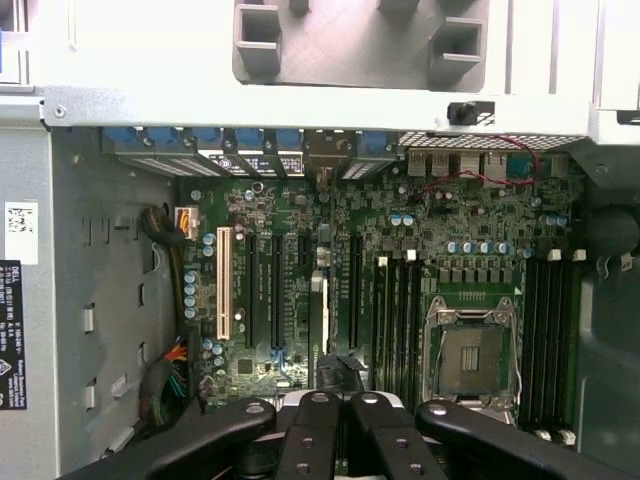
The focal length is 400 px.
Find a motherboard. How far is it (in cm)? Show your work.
Pixel: (394, 270)
Edge pixels: (184, 277), (528, 284)
Span in the image = sqrt((528 - 184)**2 + (284 - 277)**2) = 344 px
Real span ~ 27.4 cm
Depth = focal length * real span / span in the image = 400 * 27.4 / 344 = 31.9 cm
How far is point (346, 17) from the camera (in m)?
0.315
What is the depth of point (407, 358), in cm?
31.7
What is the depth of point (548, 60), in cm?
32.9
